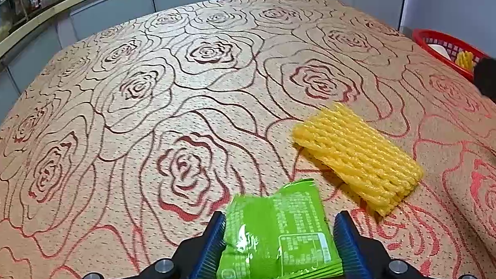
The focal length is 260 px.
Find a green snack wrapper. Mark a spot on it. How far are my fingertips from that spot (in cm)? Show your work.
Where the fingertips would meet: pixel (278, 222), depth ~ 13.1 cm
Green snack wrapper: pixel (278, 238), depth ~ 10.5 cm
Ahead = object depth - fingertip depth = 10.5 - 13.1 = -2.6 cm
Right of the fingertips ~ 0.0 cm
Down from the fingertips ~ 0.1 cm
Distance = sqrt(ahead**2 + right**2 + down**2) = sqrt((-2.6)**2 + 0.0**2 + 0.1**2) = 2.6 cm
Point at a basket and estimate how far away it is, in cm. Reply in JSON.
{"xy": [434, 37], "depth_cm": 37.7}
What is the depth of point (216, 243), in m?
0.10
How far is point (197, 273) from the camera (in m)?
0.07
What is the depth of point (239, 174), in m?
0.15
